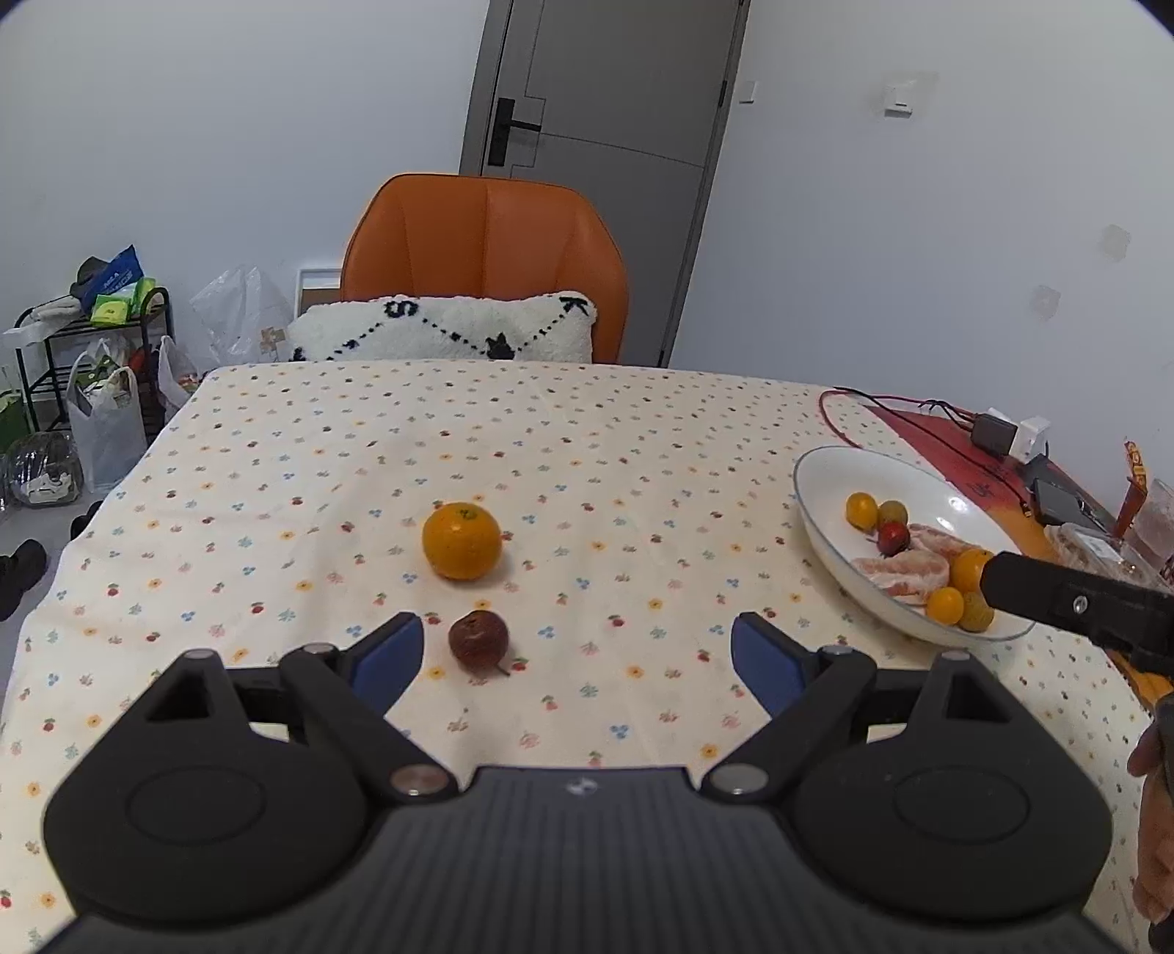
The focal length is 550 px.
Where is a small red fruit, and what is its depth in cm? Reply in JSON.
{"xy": [894, 534], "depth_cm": 33.1}
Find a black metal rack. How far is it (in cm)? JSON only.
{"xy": [140, 319], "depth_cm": 122.0}
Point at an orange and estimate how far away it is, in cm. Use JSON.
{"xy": [462, 534], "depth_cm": 25.2}
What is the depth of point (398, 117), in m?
1.34
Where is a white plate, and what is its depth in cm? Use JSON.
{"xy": [829, 475], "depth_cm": 37.6}
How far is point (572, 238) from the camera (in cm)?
87.0
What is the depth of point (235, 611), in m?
0.21
